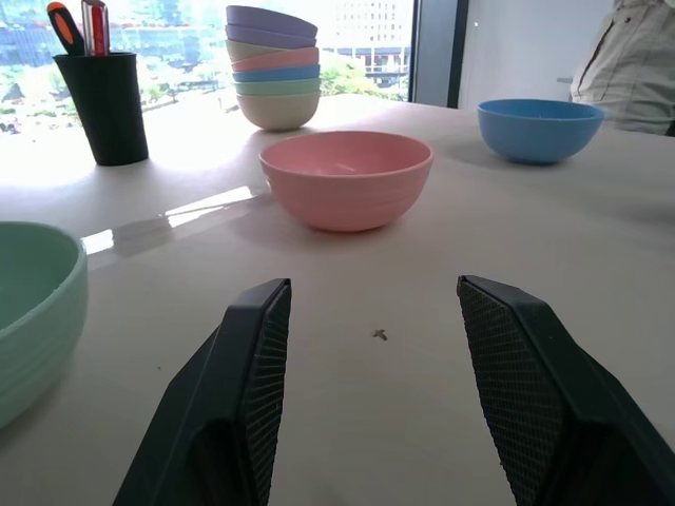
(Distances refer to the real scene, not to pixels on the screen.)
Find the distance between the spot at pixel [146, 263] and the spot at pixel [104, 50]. 295 mm
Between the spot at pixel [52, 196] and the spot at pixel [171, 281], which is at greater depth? the spot at pixel [52, 196]
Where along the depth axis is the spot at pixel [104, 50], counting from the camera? 447 mm
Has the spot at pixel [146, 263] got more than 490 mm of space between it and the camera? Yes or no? no
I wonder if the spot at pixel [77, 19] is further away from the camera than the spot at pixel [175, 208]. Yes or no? yes
